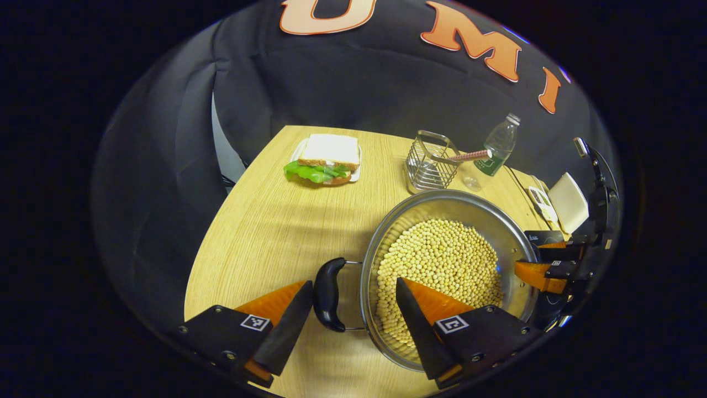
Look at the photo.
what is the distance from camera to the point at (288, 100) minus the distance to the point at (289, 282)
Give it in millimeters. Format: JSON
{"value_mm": 224}
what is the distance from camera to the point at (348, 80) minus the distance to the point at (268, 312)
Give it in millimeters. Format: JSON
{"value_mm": 272}
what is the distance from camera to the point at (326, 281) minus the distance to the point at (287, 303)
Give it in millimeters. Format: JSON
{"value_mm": 45}
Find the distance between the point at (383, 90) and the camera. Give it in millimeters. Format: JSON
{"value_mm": 371}
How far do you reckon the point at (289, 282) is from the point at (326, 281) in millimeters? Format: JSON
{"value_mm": 81}
